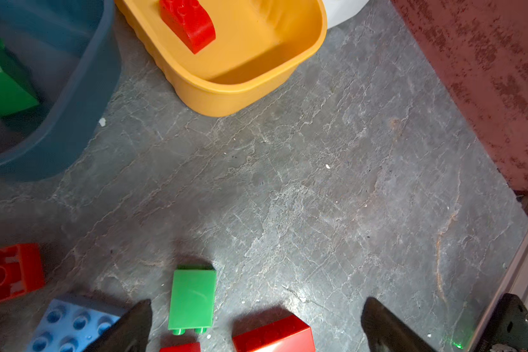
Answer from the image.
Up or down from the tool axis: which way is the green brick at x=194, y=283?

down

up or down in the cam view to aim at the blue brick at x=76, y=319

down

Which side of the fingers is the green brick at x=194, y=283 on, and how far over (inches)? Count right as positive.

-1.8

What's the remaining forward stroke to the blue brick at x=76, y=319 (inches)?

1.4

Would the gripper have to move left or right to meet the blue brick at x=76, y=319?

left

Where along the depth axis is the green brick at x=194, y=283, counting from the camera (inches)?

6.4

